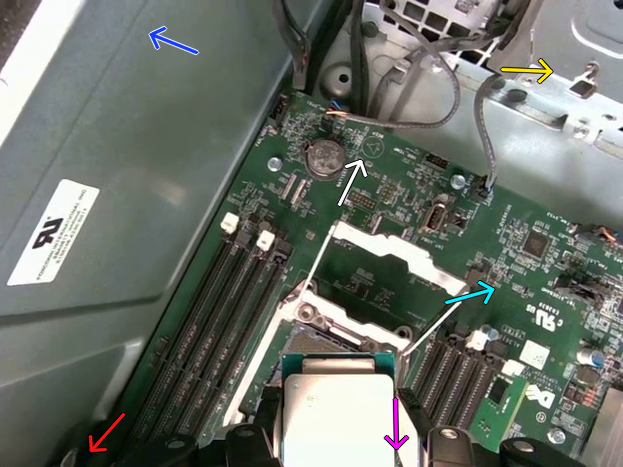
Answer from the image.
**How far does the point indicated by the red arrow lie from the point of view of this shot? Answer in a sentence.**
The image puts the point indicated by the red arrow at a depth of 20.0 centimetres.

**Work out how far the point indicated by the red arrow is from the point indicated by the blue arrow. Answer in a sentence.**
The distance of the point indicated by the red arrow from the point indicated by the blue arrow is about 20.7 centimetres.

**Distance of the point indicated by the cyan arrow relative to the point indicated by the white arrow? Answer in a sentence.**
The distance separating the point indicated by the white arrow and the point indicated by the cyan arrow is roughly 9.9 centimetres.

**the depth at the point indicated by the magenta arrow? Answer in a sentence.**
The range from the camera to the point indicated by the magenta arrow is 14.1 centimetres.

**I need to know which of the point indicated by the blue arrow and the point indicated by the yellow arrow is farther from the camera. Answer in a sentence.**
In this photo, of the point indicated by the blue arrow and the point indicated by the yellow arrow, the more distant one is the point indicated by the yellow arrow.

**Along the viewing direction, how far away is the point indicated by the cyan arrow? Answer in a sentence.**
The z-distance from the camera to the point indicated by the cyan arrow is 20.5 centimetres.

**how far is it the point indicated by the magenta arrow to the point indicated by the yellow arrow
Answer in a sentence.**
Taking depth into account, the point indicated by the magenta arrow and the point indicated by the yellow arrow are 14.4 centimetres apart.

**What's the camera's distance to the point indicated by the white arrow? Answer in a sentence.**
The point indicated by the white arrow has a depth from the camera of 21.4 centimetres.

